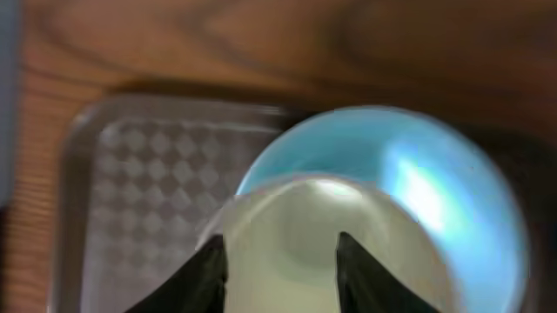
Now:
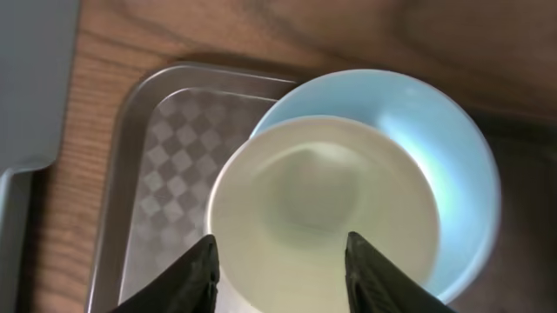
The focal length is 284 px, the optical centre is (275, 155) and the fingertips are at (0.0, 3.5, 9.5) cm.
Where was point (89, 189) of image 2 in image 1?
[44, 228]
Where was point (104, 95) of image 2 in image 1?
[51, 129]
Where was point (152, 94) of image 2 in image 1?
[92, 129]
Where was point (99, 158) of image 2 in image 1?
[50, 195]
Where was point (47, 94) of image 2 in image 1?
out of view
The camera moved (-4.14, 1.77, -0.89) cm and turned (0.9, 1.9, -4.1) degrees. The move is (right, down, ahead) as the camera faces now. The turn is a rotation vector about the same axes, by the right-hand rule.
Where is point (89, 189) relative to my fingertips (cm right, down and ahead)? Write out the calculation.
In image 1: (44, 228)
Lens distortion: small
With the camera's turn undone = (44, 228) rotated by (-0.9, -1.9, 4.1) degrees = (22, 217)
Shift in x = 22 − 89 = -67 px
Pixels from centre = 22 − 275 = -253 px
Depth = (focal length × move right − pixels from centre × move ahead) / shift = (284 × (-4.14) − (-253) × (-0.89)) / (-67) = (-1175.76 − 225.17) / (-67) = -1400.93 / (-67) = 20.9 cm
Right of the camera ≈ -13.9 cm
Down from the camera ≈ 2.6 cm
Offset = (right, down, depth) − fingertips = (-13.9, 2.6, 20.9) − (0.0, 3.5, 9.5) = (-13.9, -0.9, 11.4) cm
Between the fingers? no
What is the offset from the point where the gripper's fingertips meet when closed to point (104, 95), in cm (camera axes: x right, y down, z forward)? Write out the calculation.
In image 1: (51, 129)
Lens distortion: small
With the camera's turn undone = (51, 129) rotated by (-0.9, -1.9, 4.1) degrees = (38, 116)
Shift in x = 38 − 104 = -66 px
Pixels from centre = 38 − 275 = -237 px
Depth = (focal length × move right − pixels from centre × move ahead) / shift = (284 × (-4.14) − (-237) × (-0.89)) / (-66) = (-1175.76 − 210.93) / (-66) = -1386.69 / (-66) = 21.0 cm
Right of the camera ≈ -12.8 cm
Down from the camera ≈ -4.5 cm
Offset = (right, down, depth) − fingertips = (-12.8, -4.5, 21.0) − (0.0, 3.5, 9.5) = (-12.8, -8.0, 11.5) cm
Between the fingers? no
